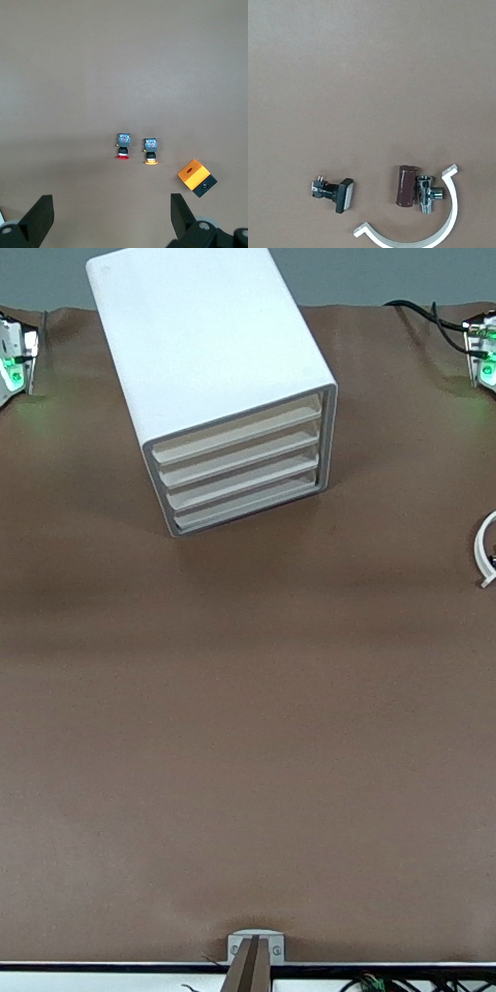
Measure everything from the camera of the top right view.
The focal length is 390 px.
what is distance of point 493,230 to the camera That's 61.4 cm.
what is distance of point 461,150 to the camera That's 59.9 cm.
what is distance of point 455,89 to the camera That's 58.4 cm.
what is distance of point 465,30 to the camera That's 56.8 cm.
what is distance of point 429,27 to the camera That's 57.4 cm.
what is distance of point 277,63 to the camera That's 61.0 cm.
